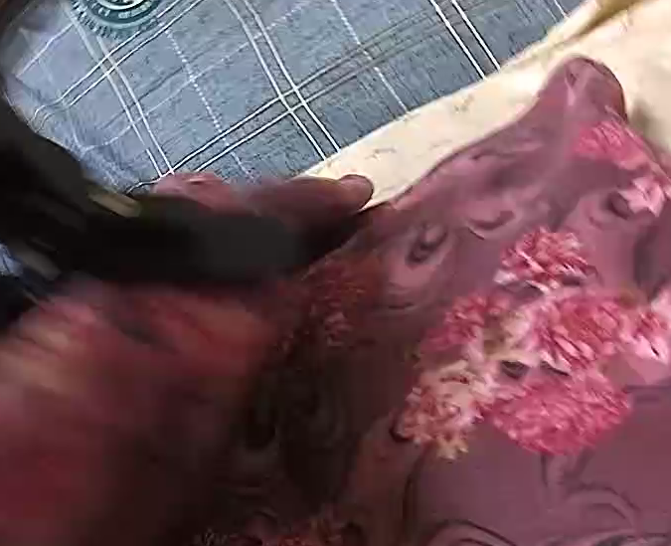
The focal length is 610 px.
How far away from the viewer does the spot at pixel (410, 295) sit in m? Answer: It's 0.178 meters away.
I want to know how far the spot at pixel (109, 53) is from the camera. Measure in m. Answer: It's about 0.602 meters away.
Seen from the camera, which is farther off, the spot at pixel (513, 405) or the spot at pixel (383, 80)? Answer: Looks like the spot at pixel (383, 80).
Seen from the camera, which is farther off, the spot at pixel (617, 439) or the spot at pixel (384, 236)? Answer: The spot at pixel (384, 236) is further.
